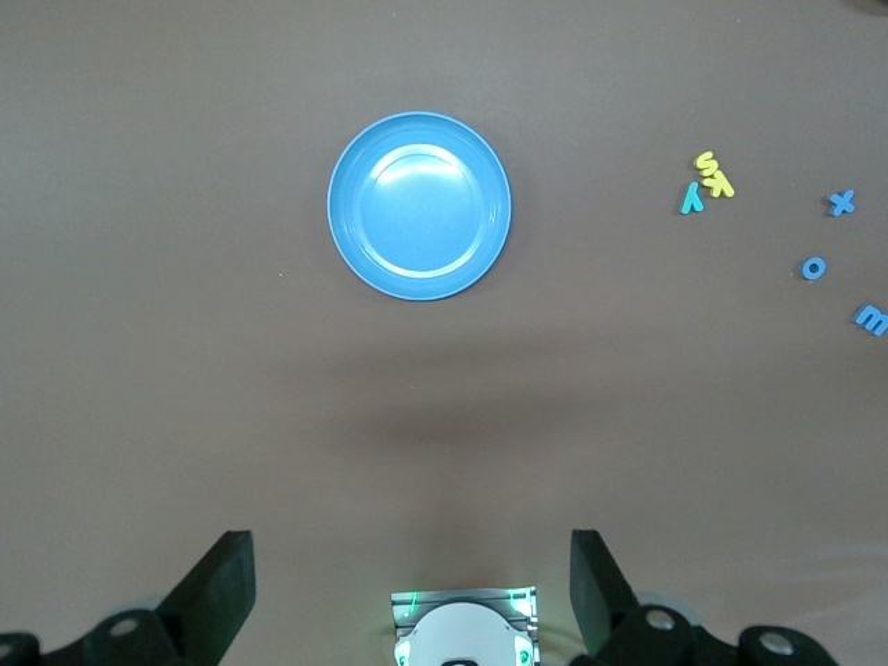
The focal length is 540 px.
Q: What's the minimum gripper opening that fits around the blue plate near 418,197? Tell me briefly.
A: It's about 19.6 cm across.
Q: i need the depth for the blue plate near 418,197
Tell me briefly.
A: Its depth is about 59.1 cm.
